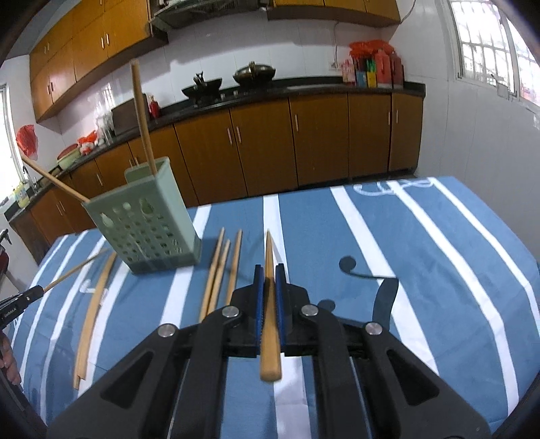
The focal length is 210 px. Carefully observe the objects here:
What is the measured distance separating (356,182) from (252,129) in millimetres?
941

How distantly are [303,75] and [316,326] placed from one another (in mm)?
1976

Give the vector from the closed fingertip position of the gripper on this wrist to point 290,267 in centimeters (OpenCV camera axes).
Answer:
(2.6, 2.3, 13.0)

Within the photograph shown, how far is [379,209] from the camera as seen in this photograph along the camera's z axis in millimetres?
324

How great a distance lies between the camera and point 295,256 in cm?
27.2

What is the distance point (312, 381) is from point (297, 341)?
129 millimetres

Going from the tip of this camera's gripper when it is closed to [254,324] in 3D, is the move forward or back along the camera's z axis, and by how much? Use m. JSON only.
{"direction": "back", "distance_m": 0.054}

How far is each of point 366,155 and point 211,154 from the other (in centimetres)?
114.8

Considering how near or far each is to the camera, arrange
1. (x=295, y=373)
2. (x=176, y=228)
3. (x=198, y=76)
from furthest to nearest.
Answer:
(x=198, y=76) → (x=176, y=228) → (x=295, y=373)

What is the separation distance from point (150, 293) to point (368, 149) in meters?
1.619

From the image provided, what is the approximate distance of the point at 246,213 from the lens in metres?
0.367

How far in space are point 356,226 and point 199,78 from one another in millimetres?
1393

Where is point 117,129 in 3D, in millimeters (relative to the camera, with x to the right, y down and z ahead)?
(-1458, -876, 1462)

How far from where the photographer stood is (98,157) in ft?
3.746

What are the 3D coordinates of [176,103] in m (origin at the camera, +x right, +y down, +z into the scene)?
(-0.821, -1.034, 1.500)

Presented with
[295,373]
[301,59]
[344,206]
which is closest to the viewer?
[295,373]

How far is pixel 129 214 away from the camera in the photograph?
214 millimetres

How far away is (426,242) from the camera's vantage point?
24.6 cm

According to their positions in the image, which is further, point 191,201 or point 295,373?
point 191,201

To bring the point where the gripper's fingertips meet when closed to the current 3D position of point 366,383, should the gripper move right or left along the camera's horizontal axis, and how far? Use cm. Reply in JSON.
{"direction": "right", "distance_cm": 3.3}

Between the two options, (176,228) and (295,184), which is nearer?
(176,228)

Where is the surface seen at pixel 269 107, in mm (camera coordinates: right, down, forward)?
(2, -711, 1173)

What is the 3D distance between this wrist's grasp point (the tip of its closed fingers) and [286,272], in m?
0.129

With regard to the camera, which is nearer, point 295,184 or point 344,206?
point 344,206

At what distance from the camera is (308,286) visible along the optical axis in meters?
0.231

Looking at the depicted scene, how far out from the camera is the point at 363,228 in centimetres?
29.3

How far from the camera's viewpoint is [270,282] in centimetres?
11.8
